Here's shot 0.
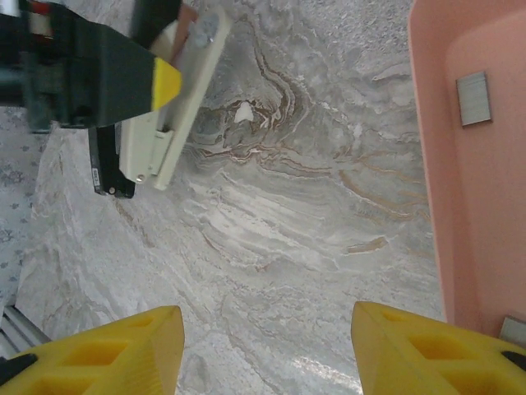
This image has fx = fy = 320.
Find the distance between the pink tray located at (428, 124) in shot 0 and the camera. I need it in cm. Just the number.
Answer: 14.0
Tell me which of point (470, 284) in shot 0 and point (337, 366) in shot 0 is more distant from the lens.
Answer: point (337, 366) in shot 0
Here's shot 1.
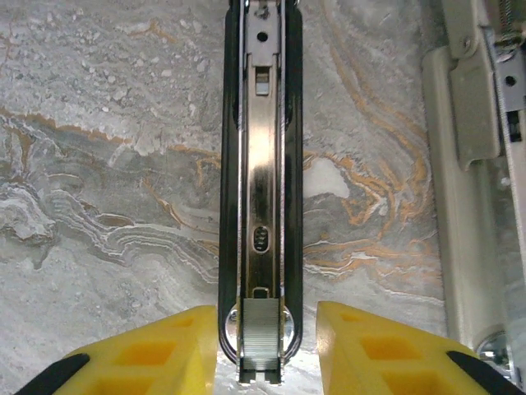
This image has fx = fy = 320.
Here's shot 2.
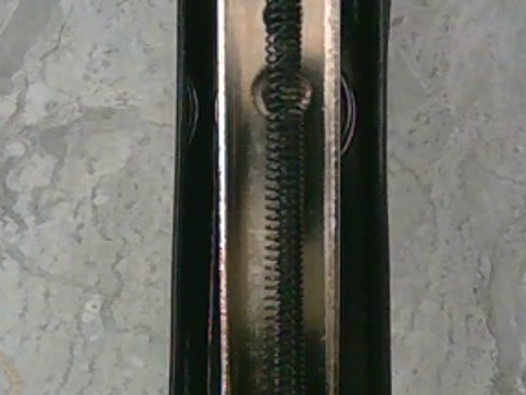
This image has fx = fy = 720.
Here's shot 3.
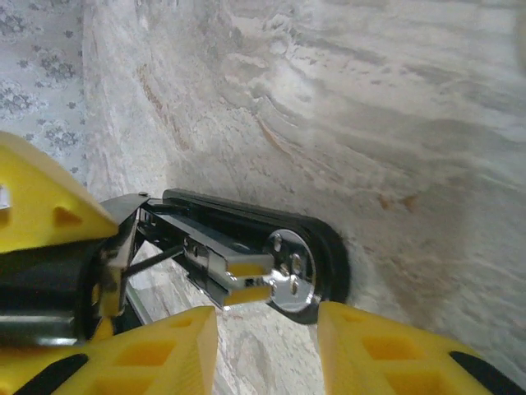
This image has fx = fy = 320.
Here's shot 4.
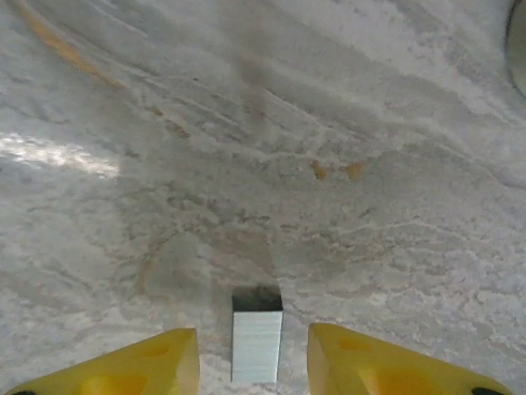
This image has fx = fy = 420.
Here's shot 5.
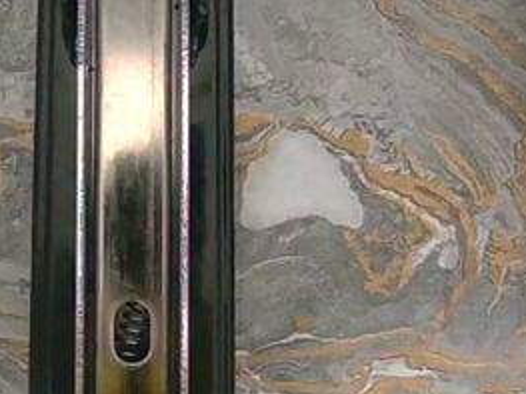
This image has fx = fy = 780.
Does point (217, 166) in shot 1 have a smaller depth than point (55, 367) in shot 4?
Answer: No.
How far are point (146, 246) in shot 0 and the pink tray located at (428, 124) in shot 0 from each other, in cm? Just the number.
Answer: 28.8
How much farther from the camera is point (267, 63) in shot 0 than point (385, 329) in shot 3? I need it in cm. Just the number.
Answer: 18.6
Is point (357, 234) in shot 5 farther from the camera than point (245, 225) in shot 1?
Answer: Yes.
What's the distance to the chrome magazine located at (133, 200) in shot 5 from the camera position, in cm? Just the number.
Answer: 10.8
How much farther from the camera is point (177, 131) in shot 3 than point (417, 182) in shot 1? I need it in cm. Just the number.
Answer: 7.4
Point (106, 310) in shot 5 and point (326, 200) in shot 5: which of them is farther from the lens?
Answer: point (326, 200) in shot 5
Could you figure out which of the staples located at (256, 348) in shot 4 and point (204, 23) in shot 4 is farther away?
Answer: staples located at (256, 348) in shot 4
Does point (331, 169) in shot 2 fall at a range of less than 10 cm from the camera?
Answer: Yes.
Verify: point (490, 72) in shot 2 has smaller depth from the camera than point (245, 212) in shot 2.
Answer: No.
